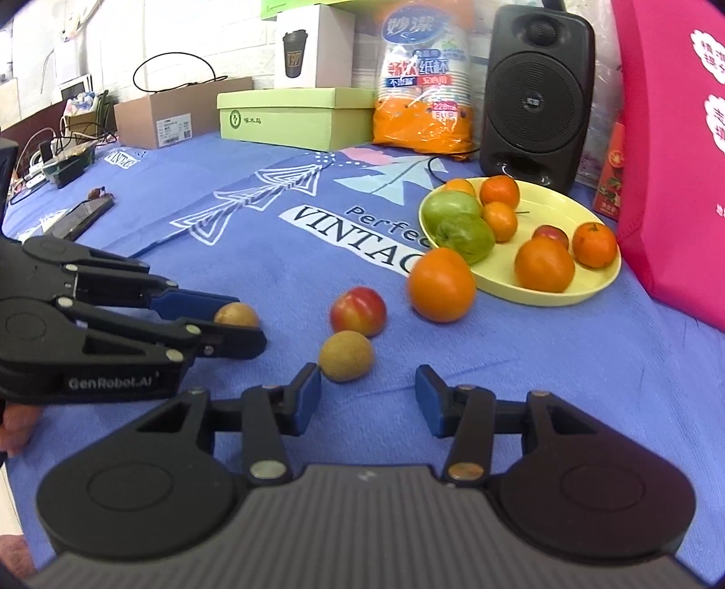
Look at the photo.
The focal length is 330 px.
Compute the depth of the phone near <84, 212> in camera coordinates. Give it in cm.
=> Roughly 31.1 cm from the viewpoint.
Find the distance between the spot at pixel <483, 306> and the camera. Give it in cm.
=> The spot at pixel <483, 306> sits about 21.3 cm away.
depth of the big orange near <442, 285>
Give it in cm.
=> It's 18.7 cm away.
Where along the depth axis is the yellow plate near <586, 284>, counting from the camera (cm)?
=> Somewhere near 21.8 cm.
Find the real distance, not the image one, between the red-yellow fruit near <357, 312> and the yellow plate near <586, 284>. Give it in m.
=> roughly 0.177 m
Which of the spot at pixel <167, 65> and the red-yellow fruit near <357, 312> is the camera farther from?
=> It would be the spot at pixel <167, 65>.
